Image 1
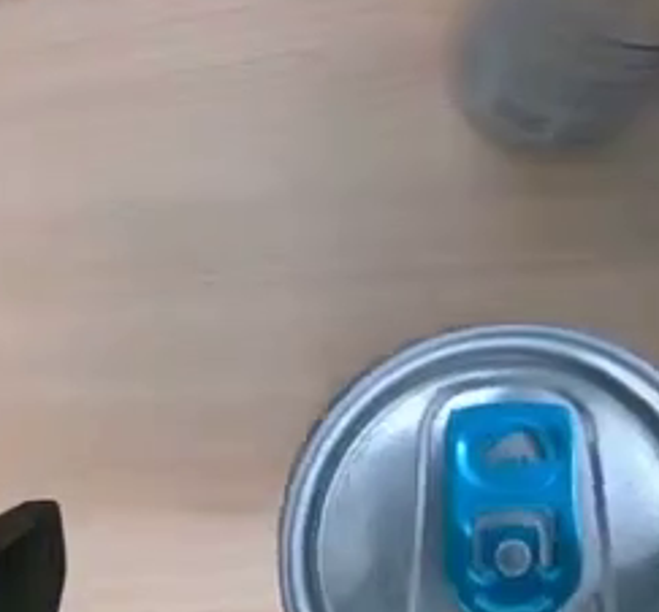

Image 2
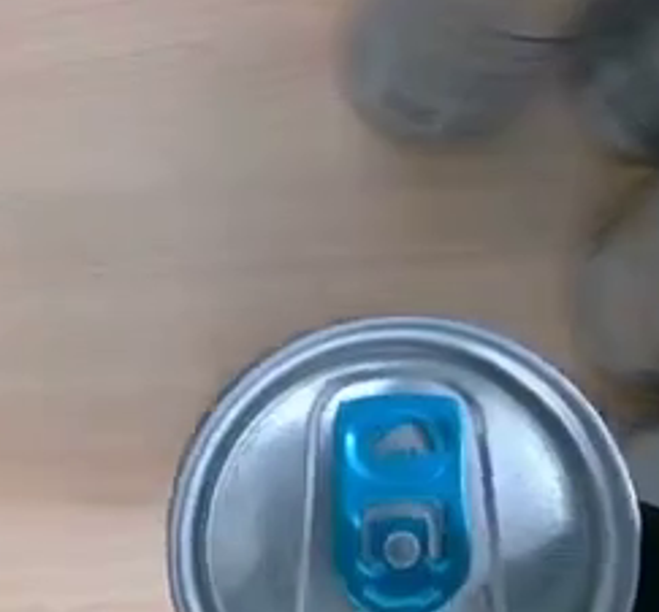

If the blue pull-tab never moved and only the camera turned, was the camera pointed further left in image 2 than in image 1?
No.
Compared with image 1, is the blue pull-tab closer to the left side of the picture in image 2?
Yes.
